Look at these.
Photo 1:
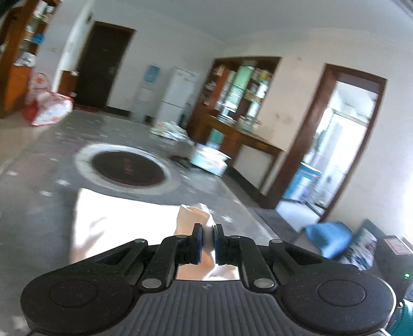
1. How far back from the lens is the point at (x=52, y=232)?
Approximately 0.7ft.
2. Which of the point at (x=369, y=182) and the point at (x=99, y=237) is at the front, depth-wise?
The point at (x=99, y=237).
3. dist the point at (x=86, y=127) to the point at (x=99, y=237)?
Approximately 2.0ft.
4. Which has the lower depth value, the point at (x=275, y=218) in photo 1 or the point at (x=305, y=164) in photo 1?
The point at (x=275, y=218) in photo 1.
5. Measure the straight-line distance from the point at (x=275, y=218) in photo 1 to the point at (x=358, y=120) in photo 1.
Approximately 8.9ft.
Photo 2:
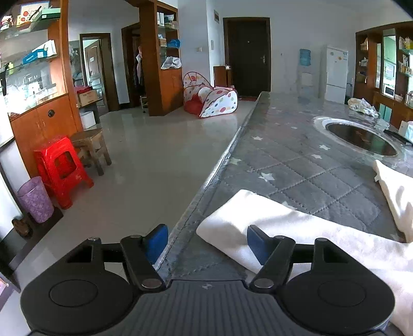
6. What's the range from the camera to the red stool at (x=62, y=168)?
Approximately 3.9ft.
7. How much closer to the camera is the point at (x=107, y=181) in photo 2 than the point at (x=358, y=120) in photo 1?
4.0ft.
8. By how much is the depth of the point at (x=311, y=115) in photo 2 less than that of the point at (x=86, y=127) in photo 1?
0.4ft.
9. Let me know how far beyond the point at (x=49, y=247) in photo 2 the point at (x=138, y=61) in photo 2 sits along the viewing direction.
Approximately 6.2ft.
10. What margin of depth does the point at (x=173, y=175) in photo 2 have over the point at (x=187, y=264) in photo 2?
Approximately 4.7ft.
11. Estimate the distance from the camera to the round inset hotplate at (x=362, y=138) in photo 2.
Approximately 1.3ft.
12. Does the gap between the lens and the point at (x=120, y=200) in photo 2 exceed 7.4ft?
No.
